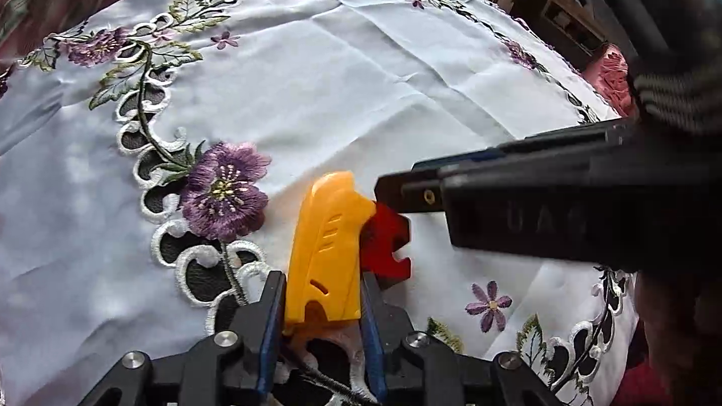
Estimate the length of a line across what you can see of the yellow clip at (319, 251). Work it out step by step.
Physical span ~ 2.6 cm
Edges: (292, 248), (358, 257)
Apparent span = sqrt((358 - 292)**2 + (257 - 248)**2) = 67 px
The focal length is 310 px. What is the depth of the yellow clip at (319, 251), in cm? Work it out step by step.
Distance = focal length * physical span / apparent span = 310 * 2.6 / 67 = 12.0 cm
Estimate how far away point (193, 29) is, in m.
0.23
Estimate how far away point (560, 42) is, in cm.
150.5
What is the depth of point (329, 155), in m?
0.17
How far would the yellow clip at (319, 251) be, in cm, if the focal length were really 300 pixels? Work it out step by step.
Distance = focal length * physical span / apparent span = 300 * 2.6 / 67 = 11.6 cm
